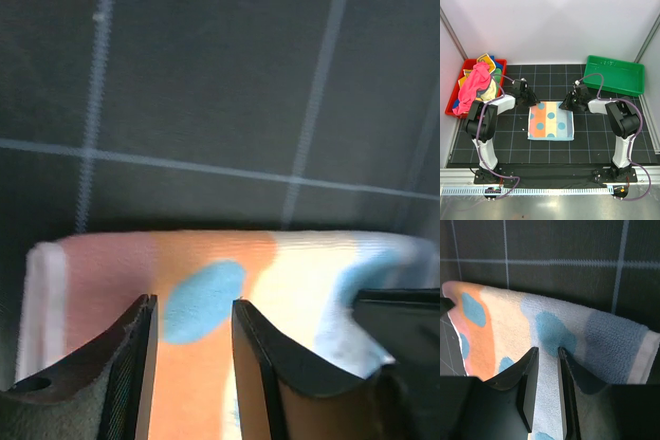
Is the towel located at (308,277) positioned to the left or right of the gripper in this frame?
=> Right.
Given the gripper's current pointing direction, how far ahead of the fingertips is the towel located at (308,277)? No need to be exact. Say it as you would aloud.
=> Five centimetres.
